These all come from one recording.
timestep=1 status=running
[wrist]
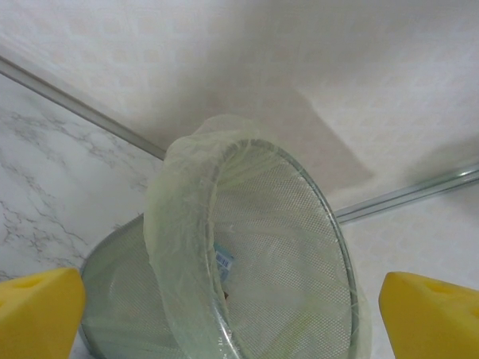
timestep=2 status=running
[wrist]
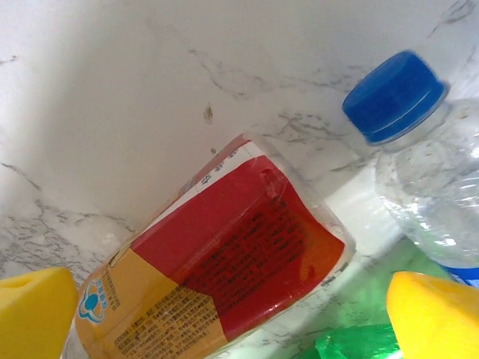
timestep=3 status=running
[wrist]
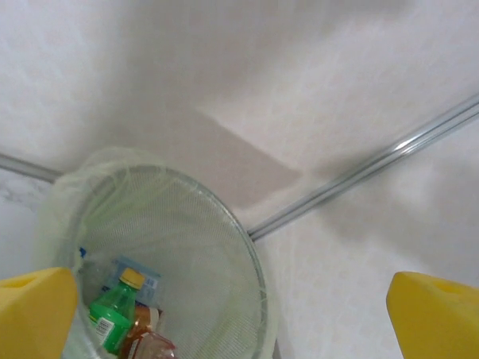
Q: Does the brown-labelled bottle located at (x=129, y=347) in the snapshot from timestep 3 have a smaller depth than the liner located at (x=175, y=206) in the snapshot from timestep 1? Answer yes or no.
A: no
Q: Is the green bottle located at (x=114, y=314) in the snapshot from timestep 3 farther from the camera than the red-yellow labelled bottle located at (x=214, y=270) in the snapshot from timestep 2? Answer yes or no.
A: yes
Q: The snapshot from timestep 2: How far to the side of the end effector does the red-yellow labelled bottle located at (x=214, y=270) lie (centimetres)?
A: left: 0.5 centimeters
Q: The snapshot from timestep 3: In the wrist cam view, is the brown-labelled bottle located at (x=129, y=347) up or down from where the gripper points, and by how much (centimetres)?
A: down: 27.3 centimeters
